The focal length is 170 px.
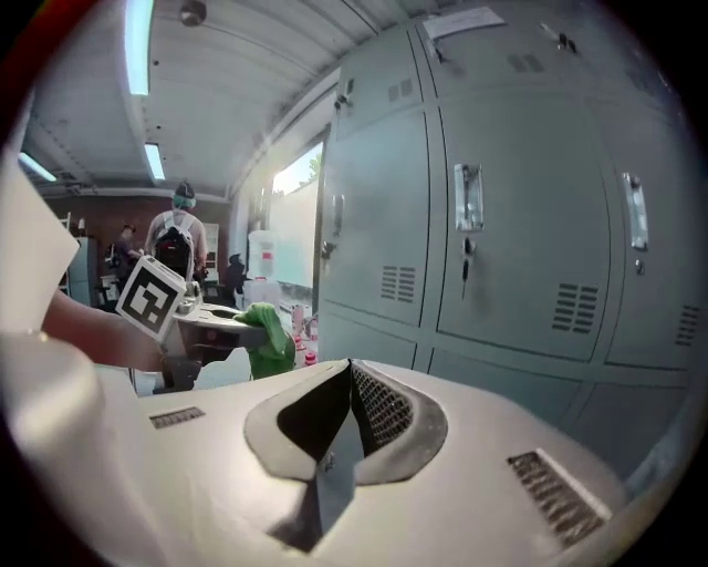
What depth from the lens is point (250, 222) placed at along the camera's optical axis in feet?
10.435

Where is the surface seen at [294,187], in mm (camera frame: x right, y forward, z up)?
(-813, 2039, 1268)

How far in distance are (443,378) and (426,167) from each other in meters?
0.381

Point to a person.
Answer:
(177, 238)

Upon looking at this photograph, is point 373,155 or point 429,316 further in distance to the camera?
point 373,155

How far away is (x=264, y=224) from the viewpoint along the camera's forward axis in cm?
268.0

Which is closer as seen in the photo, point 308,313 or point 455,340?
point 455,340

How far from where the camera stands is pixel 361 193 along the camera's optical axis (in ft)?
1.168

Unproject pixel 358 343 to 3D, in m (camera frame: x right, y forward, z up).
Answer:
(0.011, 0.380, -0.149)

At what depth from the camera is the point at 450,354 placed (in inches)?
9.72

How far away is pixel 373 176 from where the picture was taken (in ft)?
1.089

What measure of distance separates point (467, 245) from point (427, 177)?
0.482ft

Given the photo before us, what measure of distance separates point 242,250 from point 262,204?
3.599 ft

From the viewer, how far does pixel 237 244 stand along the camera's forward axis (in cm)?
304.7

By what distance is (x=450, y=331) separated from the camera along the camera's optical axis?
0.249 metres

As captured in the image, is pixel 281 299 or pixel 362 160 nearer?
pixel 362 160

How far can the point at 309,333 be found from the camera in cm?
135.4

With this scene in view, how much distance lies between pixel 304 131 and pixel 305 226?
1170mm
